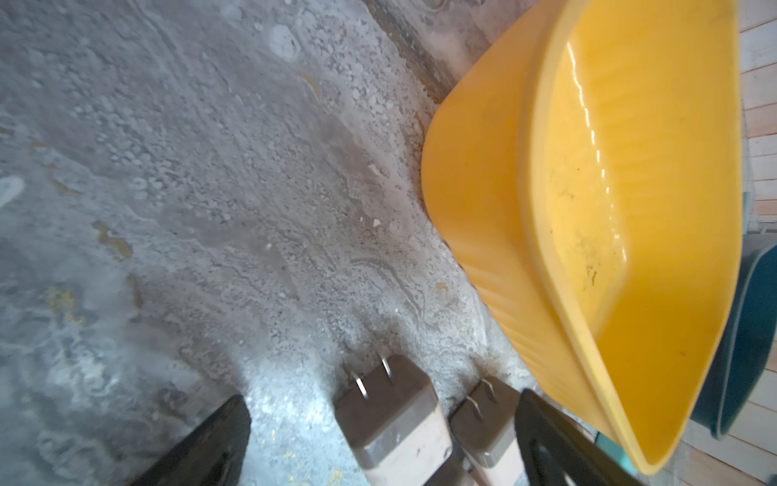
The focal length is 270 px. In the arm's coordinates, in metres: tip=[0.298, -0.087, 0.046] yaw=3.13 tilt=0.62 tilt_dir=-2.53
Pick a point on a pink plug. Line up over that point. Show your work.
Pink plug: pixel (393, 420)
Spot straight below the gripper: (346, 361)
Offset right in the picture ≈ 0.008 m
Offset up in the picture ≈ -0.013 m
Picture right, in the arm's axes = (cos(yaw), sin(yaw)) = (cos(3.13), sin(3.13)) = (-1.000, 0.012)
Picture up, in the arm's axes = (-sin(yaw), cos(yaw)) = (-0.012, -1.000)
Move = offset right · picture right + offset up · picture up = 0.008 · (-1.000, 0.012) + (-0.013) · (-0.012, -1.000) = (-0.008, 0.013) m
Goal = tip + move = (0.298, -0.087) + (-0.008, 0.013) = (0.290, -0.074) m
Distance to move = √((-0.008)² + 0.013²) = 0.015 m
Already lined up (within 0.02 m)? 0.015 < 0.02, so yes
